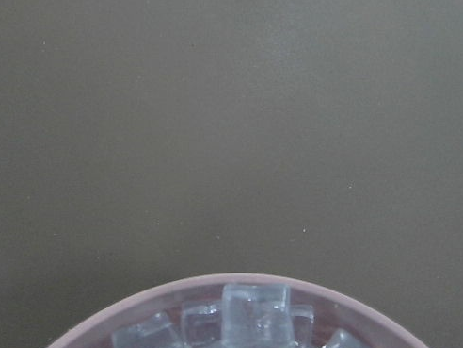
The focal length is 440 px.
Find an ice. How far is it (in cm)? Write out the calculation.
Pixel: (258, 321)
Edge pixels: (222, 322), (292, 322)
Span in pixels = 292 - 222 = 70 px
Actual span: about 2.6 cm
Distance = focal length * actual span / span in pixels = 440 * 2.6 / 70 = 16.3 cm
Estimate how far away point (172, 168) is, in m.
0.276
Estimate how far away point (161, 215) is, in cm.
26.4
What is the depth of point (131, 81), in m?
0.299
